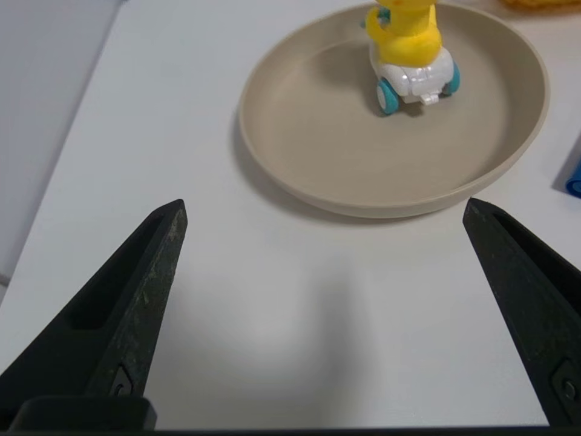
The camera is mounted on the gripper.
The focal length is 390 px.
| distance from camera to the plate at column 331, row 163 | 283 mm |
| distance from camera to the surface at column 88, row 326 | 76 mm |
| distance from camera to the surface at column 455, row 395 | 193 mm |
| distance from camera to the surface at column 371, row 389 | 203 mm |
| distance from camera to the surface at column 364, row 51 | 334 mm |
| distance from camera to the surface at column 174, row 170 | 317 mm |
